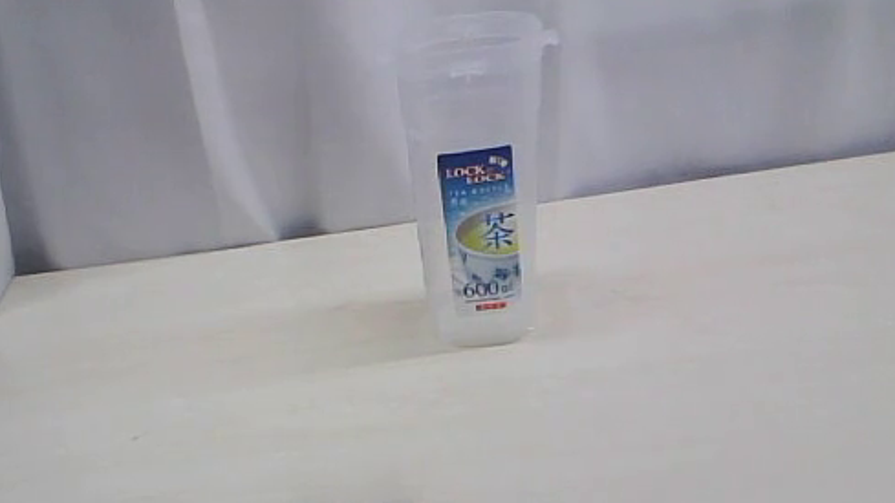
Not the length, the width: how wide is the container near x=484, y=196? Answer: Approximately 6.7 cm.
I need the length of the container near x=484, y=196. Answer: Approximately 18.2 cm.
For this image, determine the depth of the container near x=484, y=196. Answer: Approximately 47.1 cm.
